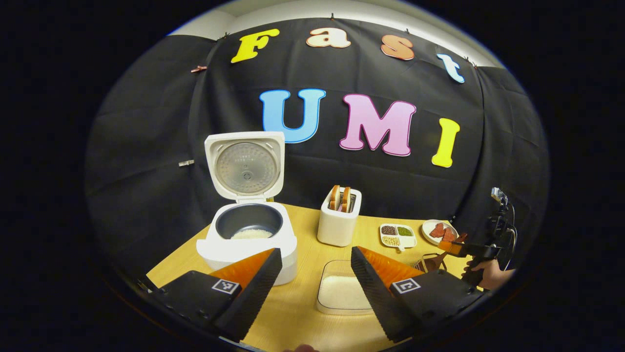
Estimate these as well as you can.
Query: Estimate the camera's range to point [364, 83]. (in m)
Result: Its depth is about 0.548 meters.
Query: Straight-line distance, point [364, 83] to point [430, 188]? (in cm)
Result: I'd say 67.5 centimeters.
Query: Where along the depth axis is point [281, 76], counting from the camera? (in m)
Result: Roughly 0.598 meters.
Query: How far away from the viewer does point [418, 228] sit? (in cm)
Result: It's 57.6 centimeters away.
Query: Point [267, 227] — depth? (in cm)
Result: It's 49.7 centimeters away.
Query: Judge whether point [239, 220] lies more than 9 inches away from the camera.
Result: Yes.
